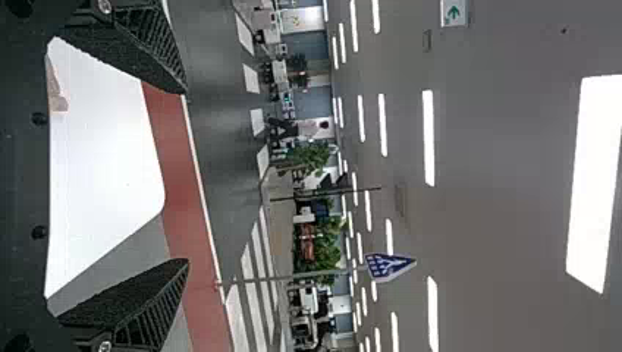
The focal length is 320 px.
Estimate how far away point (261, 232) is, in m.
6.290
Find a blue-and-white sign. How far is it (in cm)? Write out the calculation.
Pixel: (388, 267)
Endpoints: (367, 267), (411, 267)
Apparent size = 411 - 367 = 44 px
Real size ≈ 42.7 cm
Distance = focal length * real size / apparent size = 320 * 42.7 / 44 = 310.5 cm
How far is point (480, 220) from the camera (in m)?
3.211
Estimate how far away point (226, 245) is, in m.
3.945
